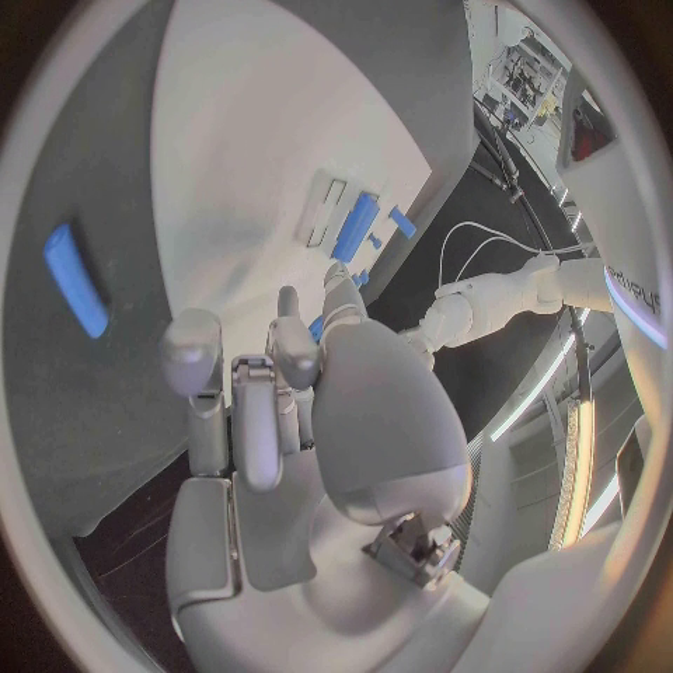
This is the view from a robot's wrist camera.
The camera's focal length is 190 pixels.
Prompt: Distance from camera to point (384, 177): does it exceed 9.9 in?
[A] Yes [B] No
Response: [B] No

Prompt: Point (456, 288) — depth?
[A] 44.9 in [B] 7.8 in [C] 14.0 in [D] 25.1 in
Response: [C] 14.0 in

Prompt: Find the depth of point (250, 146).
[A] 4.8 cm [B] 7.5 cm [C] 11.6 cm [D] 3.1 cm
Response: [B] 7.5 cm

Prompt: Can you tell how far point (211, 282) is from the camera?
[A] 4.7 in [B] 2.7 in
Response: [A] 4.7 in

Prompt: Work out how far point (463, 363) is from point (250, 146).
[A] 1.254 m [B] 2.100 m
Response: [A] 1.254 m

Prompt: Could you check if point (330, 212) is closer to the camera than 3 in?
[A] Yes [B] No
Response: [B] No

